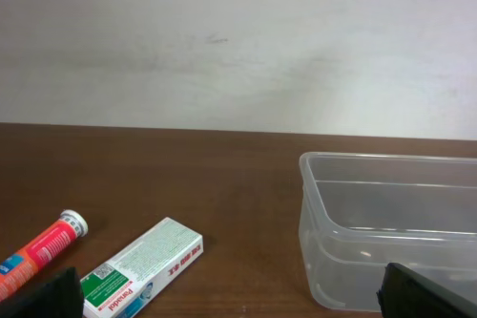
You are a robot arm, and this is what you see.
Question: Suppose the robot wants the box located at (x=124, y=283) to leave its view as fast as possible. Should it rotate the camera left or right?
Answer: right

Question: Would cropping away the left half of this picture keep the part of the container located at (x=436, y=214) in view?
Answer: yes

